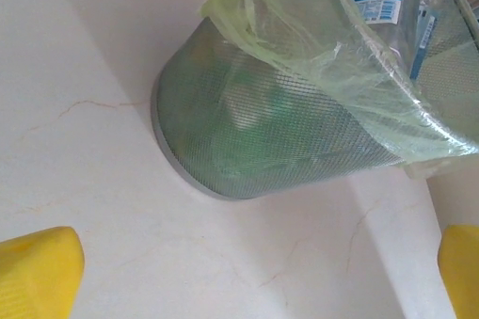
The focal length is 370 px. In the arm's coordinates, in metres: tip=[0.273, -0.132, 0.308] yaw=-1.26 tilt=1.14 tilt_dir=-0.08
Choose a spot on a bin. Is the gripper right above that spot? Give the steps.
Bin: at (329, 118)
Spot straight below the gripper: (22, 305)
Gap right in the picture ≈ 0.122 m
Gap up in the picture ≈ 0.111 m
Picture right, in the arm's axes = (cos(yaw), sin(yaw)) = (cos(-1.26), sin(-1.26)) = (0.306, -0.952)
Picture up, in the arm's axes = (-sin(yaw), cos(yaw)) = (0.952, 0.306)
Move = gap right · picture right + gap up · picture up = 0.122 · (0.306, -0.952) + 0.111 · (0.952, 0.306) = (0.143, -0.082) m
Target = tip + move = (0.273, -0.132) + (0.143, -0.082) = (0.416, -0.214) m
Length of the move = √(0.143² + (-0.082)²) = 0.165 m
Lined up (within 0.02 m)? 0.165 ≥ 0.02, so no
